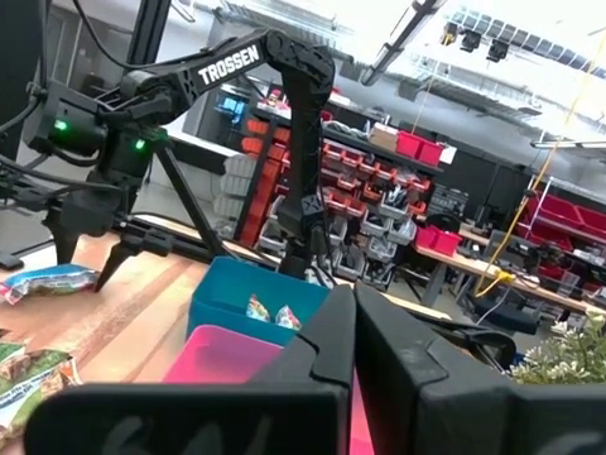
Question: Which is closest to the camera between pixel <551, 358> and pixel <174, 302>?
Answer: pixel <551, 358>

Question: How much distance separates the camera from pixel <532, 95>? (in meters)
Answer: 4.265

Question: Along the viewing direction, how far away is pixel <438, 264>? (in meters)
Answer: 2.751

